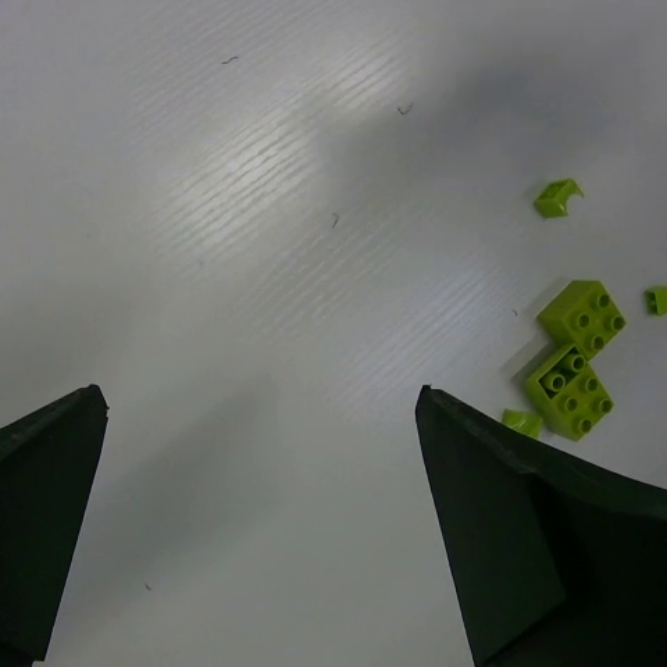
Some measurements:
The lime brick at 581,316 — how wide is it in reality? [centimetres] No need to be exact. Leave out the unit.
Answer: 4
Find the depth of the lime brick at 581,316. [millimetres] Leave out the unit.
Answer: 290
